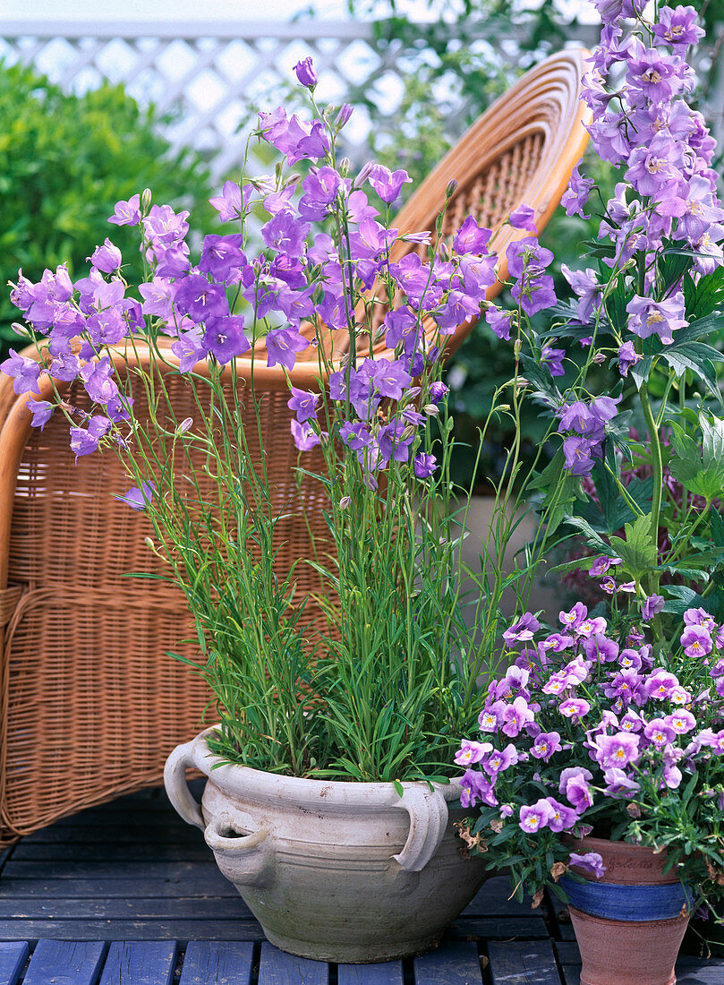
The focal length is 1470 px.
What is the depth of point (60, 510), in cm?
180.8
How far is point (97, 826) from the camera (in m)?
2.036
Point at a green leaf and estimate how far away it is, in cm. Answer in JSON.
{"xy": [636, 547], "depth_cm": 162.9}
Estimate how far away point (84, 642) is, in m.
1.847
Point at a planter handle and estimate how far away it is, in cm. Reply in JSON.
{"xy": [182, 785], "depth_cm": 170.9}
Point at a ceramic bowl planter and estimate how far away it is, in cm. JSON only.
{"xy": [333, 857], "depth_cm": 157.0}
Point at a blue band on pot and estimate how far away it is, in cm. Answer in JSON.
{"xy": [627, 899], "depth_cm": 154.1}
